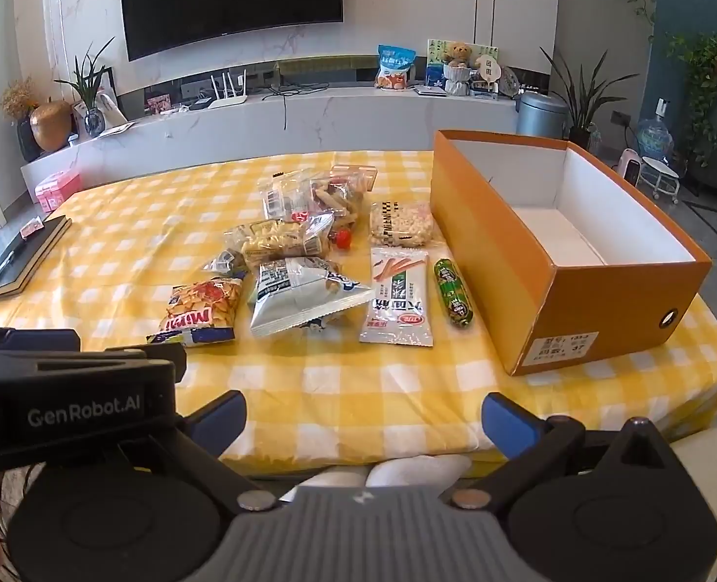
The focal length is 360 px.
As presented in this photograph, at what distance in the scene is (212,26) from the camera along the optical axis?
1409mm

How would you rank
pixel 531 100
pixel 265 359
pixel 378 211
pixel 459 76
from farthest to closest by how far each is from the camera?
1. pixel 459 76
2. pixel 531 100
3. pixel 378 211
4. pixel 265 359

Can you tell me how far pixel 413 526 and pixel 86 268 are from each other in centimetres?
55.6

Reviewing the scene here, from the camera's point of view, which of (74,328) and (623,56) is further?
(623,56)

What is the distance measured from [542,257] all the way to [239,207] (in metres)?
0.435

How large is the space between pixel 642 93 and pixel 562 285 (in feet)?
8.496

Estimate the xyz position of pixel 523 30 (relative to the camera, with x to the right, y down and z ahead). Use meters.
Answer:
(0.893, -1.456, 1.491)

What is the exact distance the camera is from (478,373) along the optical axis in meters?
0.286

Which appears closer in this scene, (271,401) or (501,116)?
(271,401)

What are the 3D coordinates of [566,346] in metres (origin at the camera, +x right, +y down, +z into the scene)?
(0.169, 0.044, 0.263)

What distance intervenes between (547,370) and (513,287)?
0.085 metres

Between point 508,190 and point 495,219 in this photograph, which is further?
point 508,190

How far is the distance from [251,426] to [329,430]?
0.059 meters

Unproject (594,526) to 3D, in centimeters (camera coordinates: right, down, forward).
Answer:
(3.8, 3.7, 4.1)

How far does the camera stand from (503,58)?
63.86 inches

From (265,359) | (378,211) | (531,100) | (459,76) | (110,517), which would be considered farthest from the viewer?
(459,76)

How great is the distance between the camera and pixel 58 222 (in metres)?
0.502

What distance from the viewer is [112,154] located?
1661 mm

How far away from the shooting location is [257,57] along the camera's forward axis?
1.634 m

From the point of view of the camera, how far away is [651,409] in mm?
246

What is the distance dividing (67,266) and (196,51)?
1.767 meters

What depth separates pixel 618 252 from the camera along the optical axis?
0.358 meters

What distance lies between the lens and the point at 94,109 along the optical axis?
61.00 inches
